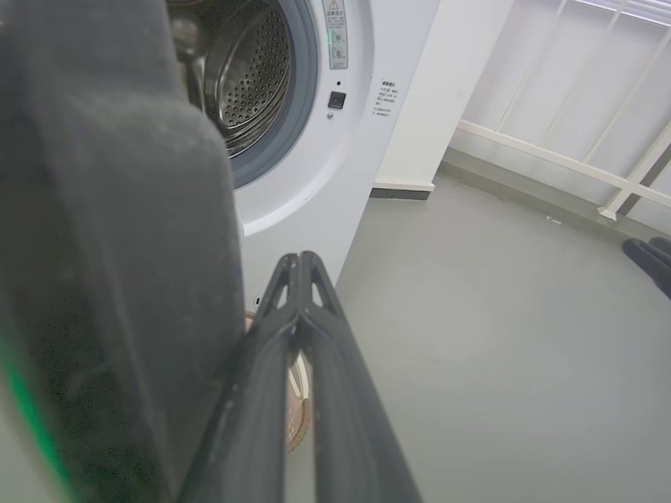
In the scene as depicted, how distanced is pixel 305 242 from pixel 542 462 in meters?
0.616

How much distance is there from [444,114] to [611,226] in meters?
1.119

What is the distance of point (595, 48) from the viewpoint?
1521mm

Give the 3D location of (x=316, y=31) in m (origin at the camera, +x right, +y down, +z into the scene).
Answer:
(-0.025, -0.280, 0.423)

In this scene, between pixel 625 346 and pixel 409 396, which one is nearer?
pixel 409 396

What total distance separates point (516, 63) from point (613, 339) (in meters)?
1.320

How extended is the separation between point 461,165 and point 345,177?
144.2cm

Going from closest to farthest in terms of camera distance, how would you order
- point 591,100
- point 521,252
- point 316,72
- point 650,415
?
point 316,72 → point 650,415 → point 521,252 → point 591,100

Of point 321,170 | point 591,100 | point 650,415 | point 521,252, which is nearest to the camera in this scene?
point 321,170

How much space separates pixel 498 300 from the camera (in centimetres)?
104.5

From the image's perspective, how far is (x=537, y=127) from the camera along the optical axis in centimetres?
177.2

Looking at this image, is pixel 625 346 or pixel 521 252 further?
pixel 521 252

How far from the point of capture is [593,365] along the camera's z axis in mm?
932

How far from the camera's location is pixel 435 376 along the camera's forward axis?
770mm

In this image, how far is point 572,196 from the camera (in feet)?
6.070

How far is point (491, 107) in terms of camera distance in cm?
180.7

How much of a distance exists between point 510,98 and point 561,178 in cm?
50.3

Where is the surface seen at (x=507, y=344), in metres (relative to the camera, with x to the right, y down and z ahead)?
(0.437, 0.239, 0.912)

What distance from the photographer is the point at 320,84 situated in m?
0.468

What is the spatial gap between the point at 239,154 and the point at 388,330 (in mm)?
545

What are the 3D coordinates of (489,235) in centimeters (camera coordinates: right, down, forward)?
(58.9, -6.4, 136.4)

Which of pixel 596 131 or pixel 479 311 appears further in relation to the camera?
pixel 596 131

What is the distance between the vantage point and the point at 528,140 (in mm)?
1816
